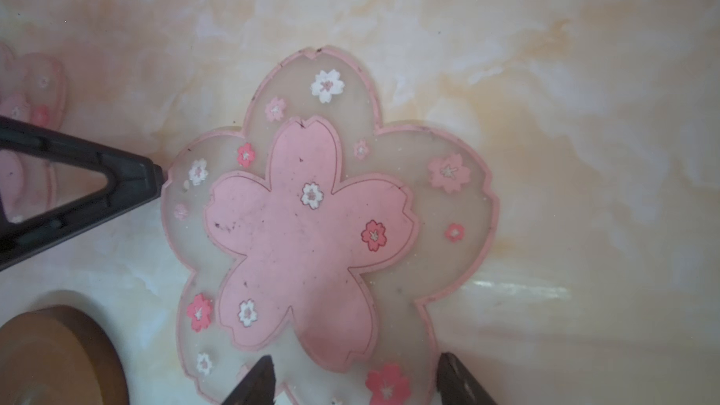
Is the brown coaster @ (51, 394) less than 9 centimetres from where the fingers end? no
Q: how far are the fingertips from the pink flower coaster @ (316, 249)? 4.6 centimetres
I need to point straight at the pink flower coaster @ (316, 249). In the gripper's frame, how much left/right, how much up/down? left 1.5 centimetres, up 2.5 centimetres
